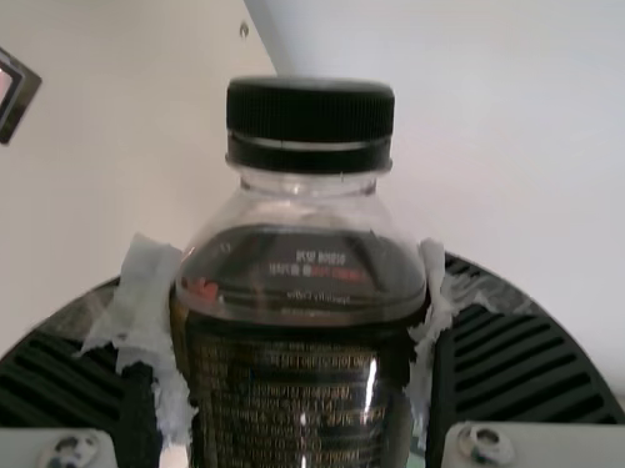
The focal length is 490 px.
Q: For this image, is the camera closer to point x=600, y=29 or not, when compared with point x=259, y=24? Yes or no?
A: yes
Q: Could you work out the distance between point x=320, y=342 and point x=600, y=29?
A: Estimated: 49.7 cm.
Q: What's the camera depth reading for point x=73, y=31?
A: Depth: 33.9 cm.
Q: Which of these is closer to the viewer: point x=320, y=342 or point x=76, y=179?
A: Point x=320, y=342 is nearer.
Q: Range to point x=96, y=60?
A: Point x=96, y=60 sits about 36.6 cm away.
